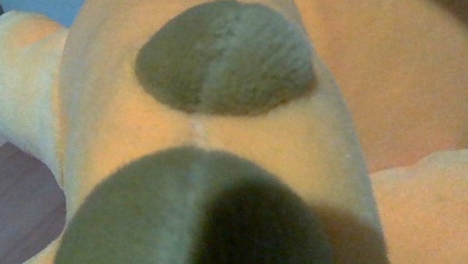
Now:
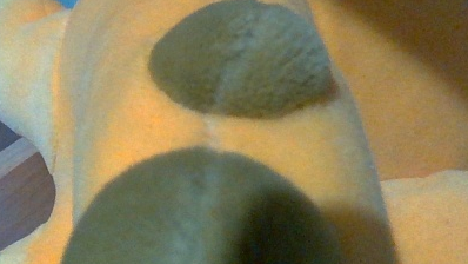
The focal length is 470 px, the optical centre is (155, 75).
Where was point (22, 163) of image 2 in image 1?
[1, 147]
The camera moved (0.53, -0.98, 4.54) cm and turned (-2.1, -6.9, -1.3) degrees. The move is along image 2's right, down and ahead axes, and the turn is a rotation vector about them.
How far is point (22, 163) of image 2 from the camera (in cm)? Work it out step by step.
Match in image 1: (1, 147)
Lens distortion: small
With the camera's turn undone = (1, 147) rotated by (2.1, 6.9, 1.3) degrees = (61, 125)
Shift in x = 61 − 22 = 39 px
Pixels from centre = 61 − 155 = -94 px
Depth = (focal length × move right − pixels from centre × move ahead) / shift = (470 × 0.53 − (-94) × 4.54) / 39 = (249.1 − (-426.76)) / 39 = 675.86 / 39 = 17.3 cm
